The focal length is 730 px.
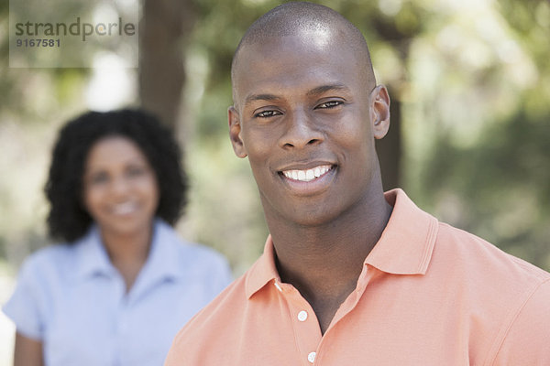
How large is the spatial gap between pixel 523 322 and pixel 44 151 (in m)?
20.5

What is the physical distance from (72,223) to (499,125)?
751 centimetres

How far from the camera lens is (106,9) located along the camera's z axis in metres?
5.95

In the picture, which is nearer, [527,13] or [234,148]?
[234,148]

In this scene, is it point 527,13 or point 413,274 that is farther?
point 527,13

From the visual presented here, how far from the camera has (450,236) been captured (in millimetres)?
1914

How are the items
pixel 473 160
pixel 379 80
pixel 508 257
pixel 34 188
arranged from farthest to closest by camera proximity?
pixel 34 188, pixel 473 160, pixel 379 80, pixel 508 257

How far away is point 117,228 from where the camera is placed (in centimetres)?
398

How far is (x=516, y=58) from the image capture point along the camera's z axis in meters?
6.50

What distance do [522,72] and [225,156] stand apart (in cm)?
843

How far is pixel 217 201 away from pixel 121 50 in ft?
76.4

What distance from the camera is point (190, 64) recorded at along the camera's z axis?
23.0ft

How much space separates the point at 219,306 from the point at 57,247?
89.7 inches

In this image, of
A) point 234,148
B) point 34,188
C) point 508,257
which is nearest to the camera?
point 508,257

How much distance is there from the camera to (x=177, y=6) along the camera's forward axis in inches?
233

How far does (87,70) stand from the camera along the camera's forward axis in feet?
22.8

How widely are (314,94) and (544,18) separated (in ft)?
12.7

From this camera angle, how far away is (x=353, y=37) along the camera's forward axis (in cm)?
200

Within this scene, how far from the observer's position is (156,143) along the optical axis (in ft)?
14.4

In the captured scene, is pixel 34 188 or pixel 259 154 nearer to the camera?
pixel 259 154

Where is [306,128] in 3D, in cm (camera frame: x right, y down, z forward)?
(8, -14, 184)

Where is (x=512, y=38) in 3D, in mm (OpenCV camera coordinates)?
(1945, -1181, 5930)

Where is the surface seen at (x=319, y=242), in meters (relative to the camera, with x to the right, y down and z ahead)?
(0.12, 0.16, 1.94)
